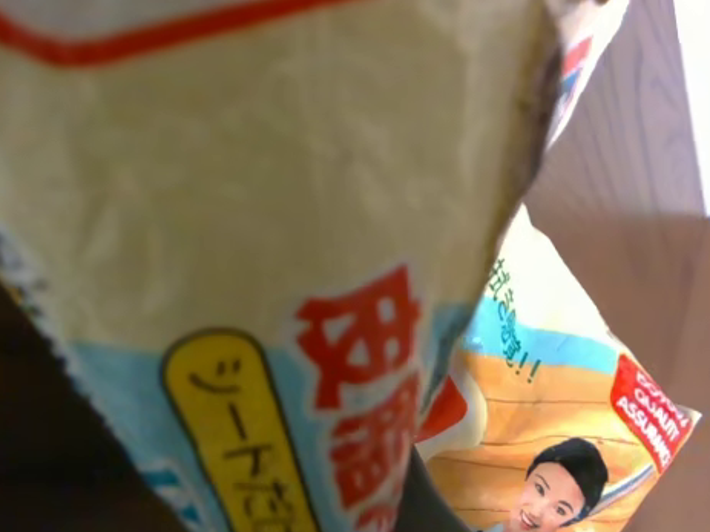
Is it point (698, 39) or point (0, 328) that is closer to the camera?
point (0, 328)

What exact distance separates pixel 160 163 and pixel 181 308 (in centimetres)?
1.5

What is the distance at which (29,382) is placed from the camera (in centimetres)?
6.5

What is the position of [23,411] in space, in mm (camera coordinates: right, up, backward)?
(-46, -20, -65)

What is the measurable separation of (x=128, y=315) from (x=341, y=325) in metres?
0.023

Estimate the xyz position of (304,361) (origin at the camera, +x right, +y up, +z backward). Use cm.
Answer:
(-0.6, -1.0, -5.5)

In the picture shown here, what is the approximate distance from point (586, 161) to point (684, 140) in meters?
0.240

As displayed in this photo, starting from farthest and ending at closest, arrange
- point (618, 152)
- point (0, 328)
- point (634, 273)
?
1. point (634, 273)
2. point (618, 152)
3. point (0, 328)

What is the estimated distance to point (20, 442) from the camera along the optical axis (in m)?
0.065

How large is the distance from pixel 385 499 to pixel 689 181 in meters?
0.500

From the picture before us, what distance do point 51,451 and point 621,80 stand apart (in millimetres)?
291

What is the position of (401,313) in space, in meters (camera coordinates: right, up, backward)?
(0.005, -0.006, -0.059)

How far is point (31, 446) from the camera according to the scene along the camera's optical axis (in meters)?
0.066

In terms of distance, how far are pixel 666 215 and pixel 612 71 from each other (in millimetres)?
195

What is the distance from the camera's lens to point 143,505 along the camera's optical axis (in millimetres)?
81

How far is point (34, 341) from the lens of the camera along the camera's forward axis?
0.065 meters

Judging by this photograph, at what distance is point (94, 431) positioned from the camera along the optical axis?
73 mm

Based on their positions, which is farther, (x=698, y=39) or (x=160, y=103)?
(x=698, y=39)

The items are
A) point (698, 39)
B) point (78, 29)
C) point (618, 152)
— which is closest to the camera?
point (78, 29)

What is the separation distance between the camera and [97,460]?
7.4 cm

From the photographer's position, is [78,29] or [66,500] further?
[66,500]

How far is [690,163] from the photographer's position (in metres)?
0.454

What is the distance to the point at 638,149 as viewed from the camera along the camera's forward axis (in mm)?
309
